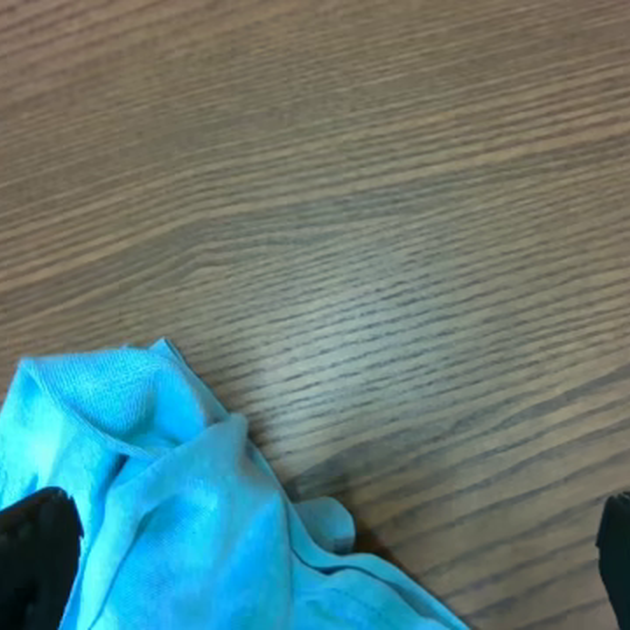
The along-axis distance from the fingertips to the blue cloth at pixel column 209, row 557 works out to 48 mm.
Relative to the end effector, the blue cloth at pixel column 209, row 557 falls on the left.
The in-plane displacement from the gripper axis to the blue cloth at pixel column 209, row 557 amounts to 38 mm left and 62 mm down.
